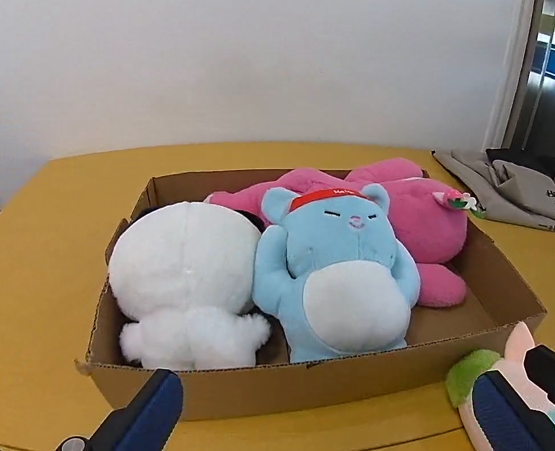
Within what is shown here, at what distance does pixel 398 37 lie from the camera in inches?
30.96

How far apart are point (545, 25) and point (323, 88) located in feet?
2.427

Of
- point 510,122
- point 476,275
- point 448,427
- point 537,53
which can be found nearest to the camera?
point 448,427

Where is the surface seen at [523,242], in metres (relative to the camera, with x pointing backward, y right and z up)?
(-0.555, 0.470, -0.019)

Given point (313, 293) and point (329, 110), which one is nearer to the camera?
point (313, 293)

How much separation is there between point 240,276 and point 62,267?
0.335m

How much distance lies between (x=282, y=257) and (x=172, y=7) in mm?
731

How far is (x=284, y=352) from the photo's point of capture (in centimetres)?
33.6

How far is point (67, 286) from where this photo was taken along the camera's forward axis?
428 millimetres

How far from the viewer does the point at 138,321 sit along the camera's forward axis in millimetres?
306

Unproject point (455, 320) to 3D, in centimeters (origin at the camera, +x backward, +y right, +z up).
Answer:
(-37.8, 21.7, -11.3)

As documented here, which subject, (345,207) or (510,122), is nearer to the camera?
(345,207)

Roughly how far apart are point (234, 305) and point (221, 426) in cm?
11.2

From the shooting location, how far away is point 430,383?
307 millimetres

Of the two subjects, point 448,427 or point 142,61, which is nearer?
point 448,427

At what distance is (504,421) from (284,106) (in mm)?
887

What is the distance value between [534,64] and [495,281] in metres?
0.868

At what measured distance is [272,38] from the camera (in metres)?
0.779

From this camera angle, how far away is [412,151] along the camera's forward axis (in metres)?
0.937

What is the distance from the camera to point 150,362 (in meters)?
0.277

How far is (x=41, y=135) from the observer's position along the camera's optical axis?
824 millimetres

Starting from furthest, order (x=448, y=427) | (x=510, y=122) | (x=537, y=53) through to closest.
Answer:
(x=510, y=122)
(x=537, y=53)
(x=448, y=427)

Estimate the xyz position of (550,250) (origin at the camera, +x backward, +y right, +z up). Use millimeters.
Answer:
(-535, 531, -33)
